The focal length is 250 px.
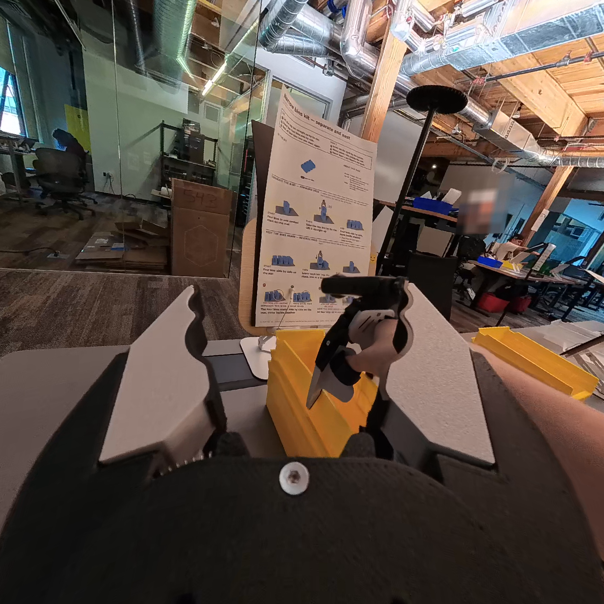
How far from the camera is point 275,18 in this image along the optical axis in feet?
7.724

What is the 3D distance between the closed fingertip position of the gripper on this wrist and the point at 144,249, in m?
3.206

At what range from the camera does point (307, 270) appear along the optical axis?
542 mm

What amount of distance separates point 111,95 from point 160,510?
719.2 cm

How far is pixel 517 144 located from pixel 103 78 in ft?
24.767

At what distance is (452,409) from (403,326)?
0.120 ft

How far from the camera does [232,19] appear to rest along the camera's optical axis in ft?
8.393

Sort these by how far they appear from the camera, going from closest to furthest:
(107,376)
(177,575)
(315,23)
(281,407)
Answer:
(177,575), (107,376), (281,407), (315,23)

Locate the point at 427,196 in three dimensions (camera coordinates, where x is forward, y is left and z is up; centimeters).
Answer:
(240.3, -118.9, 100.4)

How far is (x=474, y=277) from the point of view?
4507 mm

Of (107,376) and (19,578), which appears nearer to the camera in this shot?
(19,578)

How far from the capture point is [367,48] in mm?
2776

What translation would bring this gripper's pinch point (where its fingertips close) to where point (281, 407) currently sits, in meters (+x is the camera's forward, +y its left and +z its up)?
(0.275, 0.034, -0.192)

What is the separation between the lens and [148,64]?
15.439 ft

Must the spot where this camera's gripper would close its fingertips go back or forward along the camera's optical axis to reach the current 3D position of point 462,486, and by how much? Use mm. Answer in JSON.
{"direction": "back", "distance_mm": 101}

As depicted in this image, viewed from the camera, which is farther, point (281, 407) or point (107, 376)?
point (281, 407)

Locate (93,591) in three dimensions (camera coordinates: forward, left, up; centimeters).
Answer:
(3.8, 3.1, -4.3)

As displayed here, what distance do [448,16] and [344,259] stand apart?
322.3 centimetres

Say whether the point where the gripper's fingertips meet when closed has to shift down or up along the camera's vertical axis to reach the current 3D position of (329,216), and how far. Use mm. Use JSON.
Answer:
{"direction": "up", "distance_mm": 172}

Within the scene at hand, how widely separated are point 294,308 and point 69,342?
169.9 cm

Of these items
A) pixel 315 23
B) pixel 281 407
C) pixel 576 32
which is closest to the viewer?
pixel 281 407

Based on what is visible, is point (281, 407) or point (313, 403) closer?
point (313, 403)

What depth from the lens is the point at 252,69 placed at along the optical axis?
3.057 m

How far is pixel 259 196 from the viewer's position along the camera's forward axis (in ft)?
1.564

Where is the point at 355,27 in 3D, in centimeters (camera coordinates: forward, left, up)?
(249.1, -52.1, 269.5)

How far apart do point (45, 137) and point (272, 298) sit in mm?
6616

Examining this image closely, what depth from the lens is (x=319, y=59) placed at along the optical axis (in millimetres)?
3386
